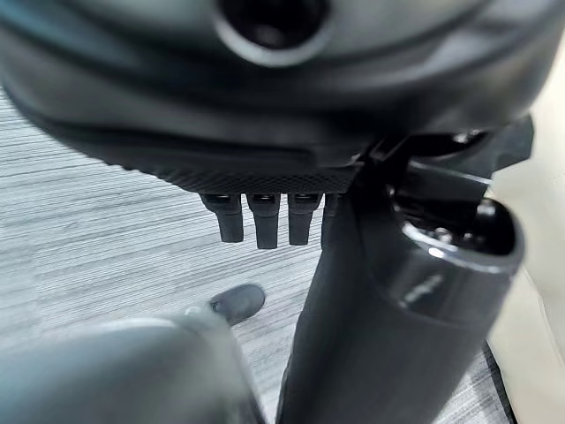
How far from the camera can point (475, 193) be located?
6.1cm

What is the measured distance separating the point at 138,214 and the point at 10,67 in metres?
0.58

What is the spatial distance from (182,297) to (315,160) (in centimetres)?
56.1

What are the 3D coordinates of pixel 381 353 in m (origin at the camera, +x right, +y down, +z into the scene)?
(0.021, 0.031, 0.064)

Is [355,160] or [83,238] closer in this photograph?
[355,160]

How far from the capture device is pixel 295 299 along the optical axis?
59.4 cm

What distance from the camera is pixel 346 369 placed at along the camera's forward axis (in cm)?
7.1

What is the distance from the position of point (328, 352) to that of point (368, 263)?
0.097 ft

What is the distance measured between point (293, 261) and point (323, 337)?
0.53 meters

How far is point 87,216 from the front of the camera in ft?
1.74

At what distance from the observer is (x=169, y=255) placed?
556 mm

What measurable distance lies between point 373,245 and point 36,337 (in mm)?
664

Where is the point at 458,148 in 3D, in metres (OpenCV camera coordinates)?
(0.037, -0.017, 0.060)

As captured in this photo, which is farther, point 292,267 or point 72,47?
point 292,267

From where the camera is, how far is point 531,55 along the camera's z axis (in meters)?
0.05

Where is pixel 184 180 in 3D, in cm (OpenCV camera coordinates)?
(-3.3, -1.2, 7.9)

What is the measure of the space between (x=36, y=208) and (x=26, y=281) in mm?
136

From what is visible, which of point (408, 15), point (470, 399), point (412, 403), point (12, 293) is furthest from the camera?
point (470, 399)

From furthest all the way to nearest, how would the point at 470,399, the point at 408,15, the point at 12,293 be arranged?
the point at 470,399, the point at 12,293, the point at 408,15

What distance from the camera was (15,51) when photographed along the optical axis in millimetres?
44

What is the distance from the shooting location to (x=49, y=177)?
52.3 cm

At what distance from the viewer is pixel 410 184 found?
63 millimetres
